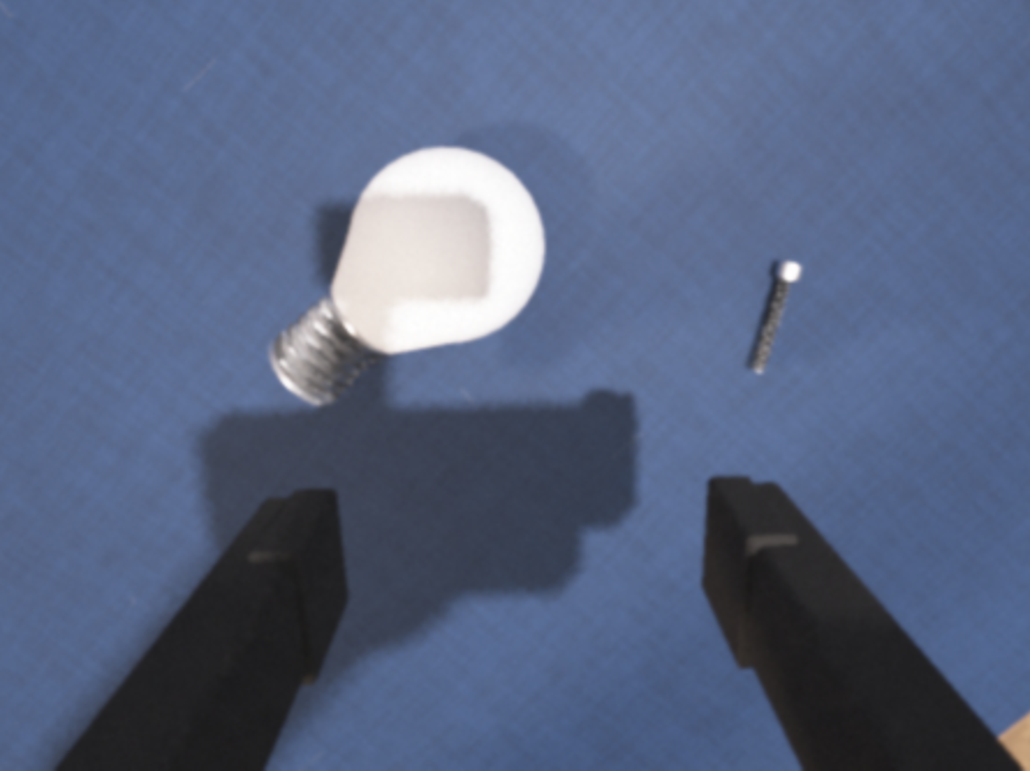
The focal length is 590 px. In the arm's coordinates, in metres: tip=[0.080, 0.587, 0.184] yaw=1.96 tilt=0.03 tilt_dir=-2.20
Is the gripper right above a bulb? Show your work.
Bulb: at (417, 269)
Where the gripper would land: (524, 398)
Offset right in the image ≈ -0.024 m
Offset up in the image ≈ 0.052 m
Image right, in the arm's axes = (cos(yaw), sin(yaw)) = (cos(1.96), sin(1.96)) = (-0.379, 0.925)
Image up, in the arm's axes = (-sin(yaw), cos(yaw)) = (-0.925, -0.379)
Move = offset right · image right + offset up · image up = -0.024 · (-0.379, 0.925) + 0.052 · (-0.925, -0.379) = (-0.039, -0.042) m
Target = tip + move = (0.080, 0.587) + (-0.039, -0.042) = (0.041, 0.545) m
Distance to move = √((-0.039)² + (-0.042)²) = 0.057 m
Lined up (within 0.02 m)? 0.057 ≥ 0.02, so no
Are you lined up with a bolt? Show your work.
Bolt: at (774, 313)
Where the gripper would land: (524, 398)
Offset right in the image ≈ 0.083 m
Offset up in the image ≈ 0.030 m
Image right, in the arm's axes = (cos(yaw), sin(yaw)) = (cos(1.96), sin(1.96)) = (-0.379, 0.925)
Image up, in the arm's axes = (-sin(yaw), cos(yaw)) = (-0.925, -0.379)
Move = offset right · image right + offset up · image up = 0.083 · (-0.379, 0.925) + 0.030 · (-0.925, -0.379) = (-0.059, 0.065) m
Target = tip + move = (0.080, 0.587) + (-0.059, 0.065) = (0.021, 0.652) m
Distance to move = √((-0.059)² + 0.065²) = 0.088 m
Lined up (within 0.02 m)? 0.088 ≥ 0.02, so no
